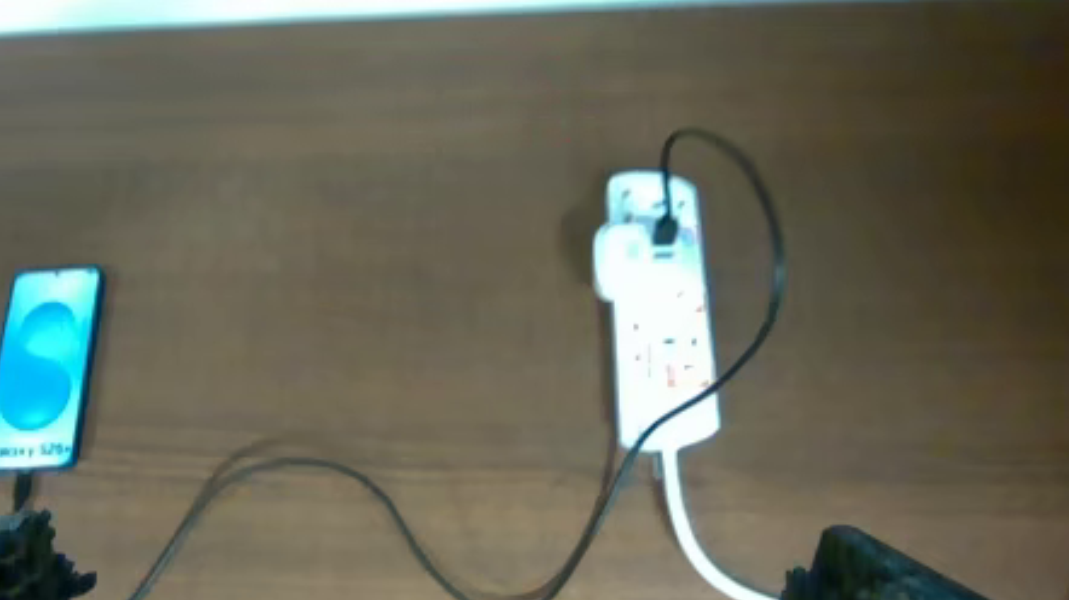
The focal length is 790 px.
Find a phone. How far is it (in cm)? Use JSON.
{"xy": [35, 419], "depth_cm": 57.6}
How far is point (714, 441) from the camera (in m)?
0.544
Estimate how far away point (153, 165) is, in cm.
67.5
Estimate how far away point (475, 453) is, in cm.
55.3
